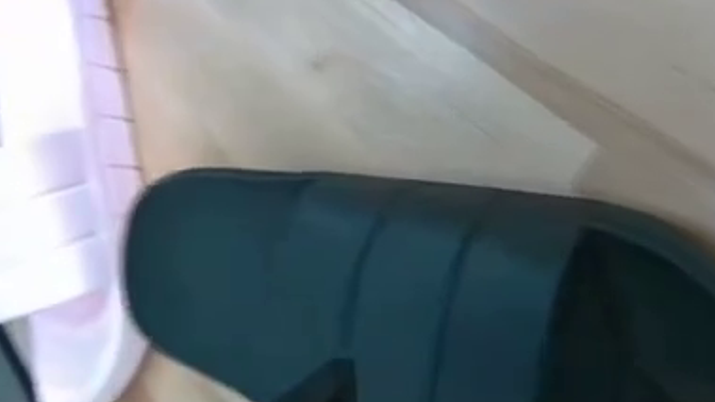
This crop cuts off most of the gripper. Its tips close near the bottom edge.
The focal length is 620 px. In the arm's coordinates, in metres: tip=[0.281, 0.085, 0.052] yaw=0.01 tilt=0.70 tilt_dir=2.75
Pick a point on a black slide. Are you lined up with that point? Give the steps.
Black slide: pixel (472, 378)
Going straight down, the gripper lands at: (583, 353)
Error right in the picture ≈ -0.019 m
Error up in the picture ≈ -0.006 m
Picture right, in the arm's axes = (cos(yaw), sin(yaw)) = (cos(0.01), sin(0.01)) = (1.000, 0.010)
Picture up, in the arm's axes = (-sin(yaw), cos(yaw)) = (-0.010, 1.000)
Move = error right · picture right + error up · picture up = -0.019 · (1.000, 0.010) + (-0.006) · (-0.010, 1.000) = (-0.019, -0.006) m
New position = tip + move = (0.281, 0.085) + (-0.019, -0.006) = (0.262, 0.079) m
Length of the move = √((-0.019)² + (-0.006)²) = 0.01992 m
Lined up (within 0.02 m)? 0.01992 < 0.02, so yes
